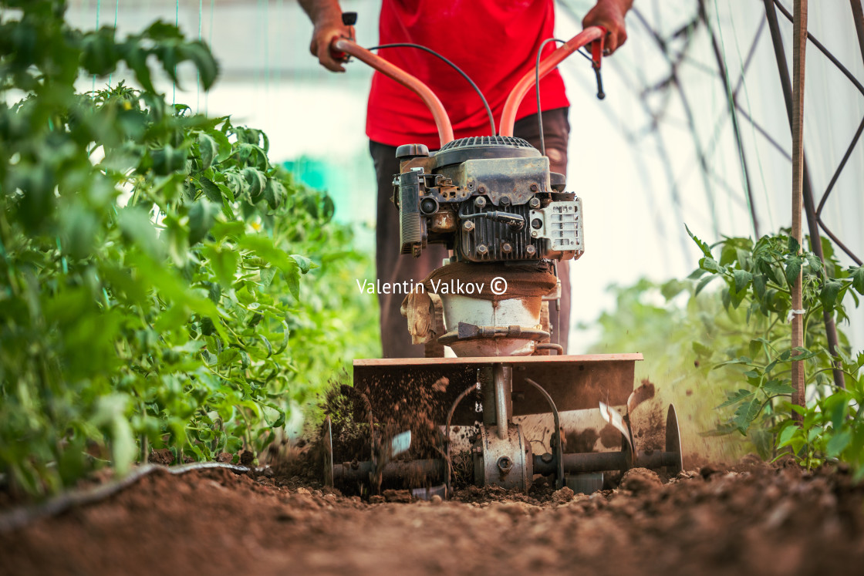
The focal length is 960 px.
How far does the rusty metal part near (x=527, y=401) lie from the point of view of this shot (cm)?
206 cm
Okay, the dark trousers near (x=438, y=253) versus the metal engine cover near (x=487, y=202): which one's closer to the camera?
the metal engine cover
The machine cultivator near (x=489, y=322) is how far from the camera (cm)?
196 cm
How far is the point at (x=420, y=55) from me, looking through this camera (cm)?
257 cm
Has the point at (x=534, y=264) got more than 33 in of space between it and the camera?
yes
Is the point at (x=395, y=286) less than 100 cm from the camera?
no
